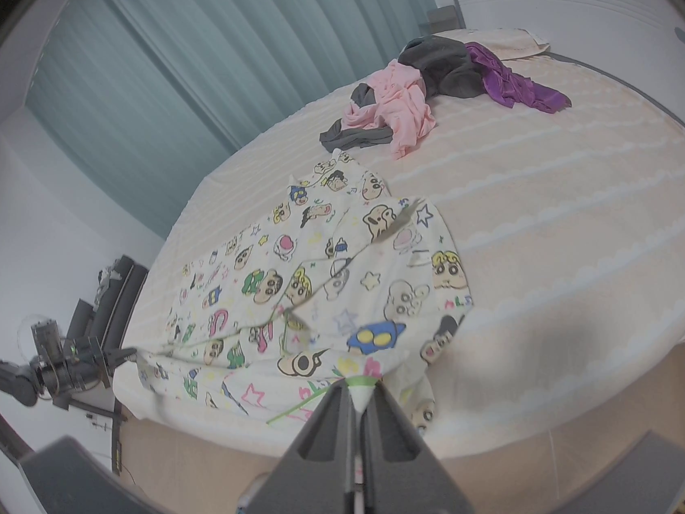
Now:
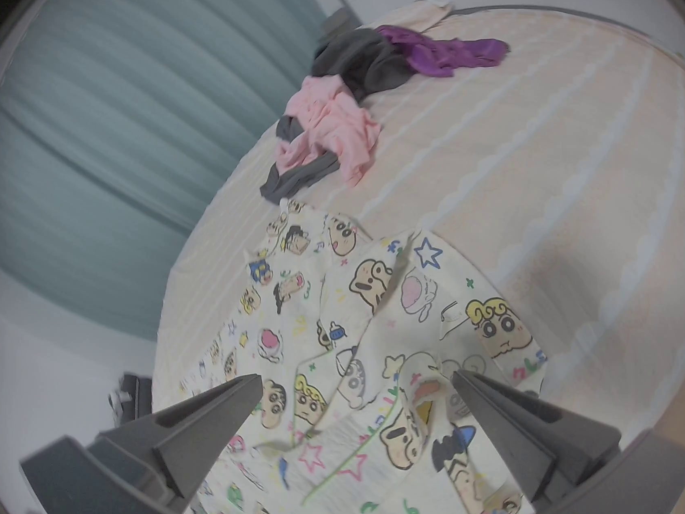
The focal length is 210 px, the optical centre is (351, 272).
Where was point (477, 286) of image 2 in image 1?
[445, 242]
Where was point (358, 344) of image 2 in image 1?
[352, 258]
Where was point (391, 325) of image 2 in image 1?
[380, 254]
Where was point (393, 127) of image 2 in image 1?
[444, 128]
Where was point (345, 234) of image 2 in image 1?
[375, 186]
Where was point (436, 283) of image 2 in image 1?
[421, 236]
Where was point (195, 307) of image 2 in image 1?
[223, 212]
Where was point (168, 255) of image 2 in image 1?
[207, 165]
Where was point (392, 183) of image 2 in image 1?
[423, 167]
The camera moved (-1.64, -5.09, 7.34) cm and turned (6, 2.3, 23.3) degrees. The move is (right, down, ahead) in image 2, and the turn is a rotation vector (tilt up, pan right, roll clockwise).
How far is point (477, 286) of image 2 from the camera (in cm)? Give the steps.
Match in image 1: (445, 242)
Lens distortion: too large to triangulate
Estimated depth ≈ 13.2 cm
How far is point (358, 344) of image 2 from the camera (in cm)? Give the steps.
Match in image 1: (352, 258)
Lens distortion: small
Without the rotation = (352, 258) rotated by (-6, -2.3, -23.3) degrees = (343, 282)
Parallax in y = 282 - 344 = -62 px
Pixels from centre = 282 - 272 = 10 px
Depth = (focal length · move down - pixels from centre · move ahead) / parallax = (210 · (-5.09) - 10 · 7.34) / (-62) = (-1068.9 - 73.4) / (-62) = -1142.3 / (-62) = 18.4 cm
